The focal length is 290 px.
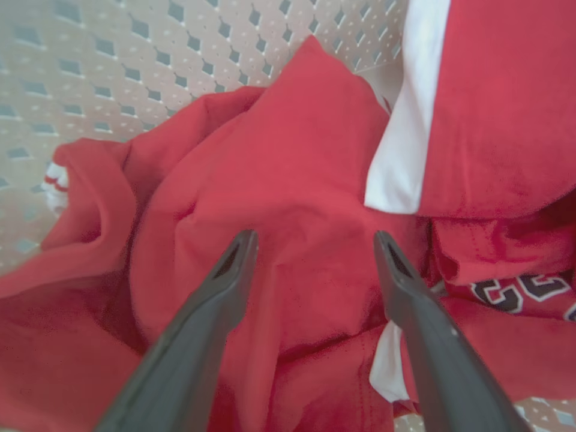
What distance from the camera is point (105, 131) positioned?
14.2cm

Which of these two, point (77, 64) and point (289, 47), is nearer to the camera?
point (77, 64)

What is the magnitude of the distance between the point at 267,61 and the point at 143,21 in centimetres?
6.3

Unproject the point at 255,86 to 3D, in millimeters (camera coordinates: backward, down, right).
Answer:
(-165, -72, -17)

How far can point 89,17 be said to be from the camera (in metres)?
0.09

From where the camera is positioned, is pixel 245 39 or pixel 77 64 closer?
pixel 77 64

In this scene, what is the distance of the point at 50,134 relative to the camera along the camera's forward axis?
0.12 m

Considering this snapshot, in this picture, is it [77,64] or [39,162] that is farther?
[39,162]

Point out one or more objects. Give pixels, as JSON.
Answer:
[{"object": "clothing", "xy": [299, 149]}]

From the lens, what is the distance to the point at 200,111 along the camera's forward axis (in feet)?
0.51

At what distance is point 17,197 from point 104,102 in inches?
2.15

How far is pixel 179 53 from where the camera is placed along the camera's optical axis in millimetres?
125

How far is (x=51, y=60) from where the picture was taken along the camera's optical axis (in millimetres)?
99

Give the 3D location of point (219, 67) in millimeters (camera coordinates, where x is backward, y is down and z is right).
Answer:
(-143, -71, -32)

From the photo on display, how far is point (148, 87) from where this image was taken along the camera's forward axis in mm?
134

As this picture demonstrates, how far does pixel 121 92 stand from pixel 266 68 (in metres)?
0.07

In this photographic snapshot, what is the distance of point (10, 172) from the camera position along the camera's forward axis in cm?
11.9

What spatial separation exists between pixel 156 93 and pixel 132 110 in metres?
0.01
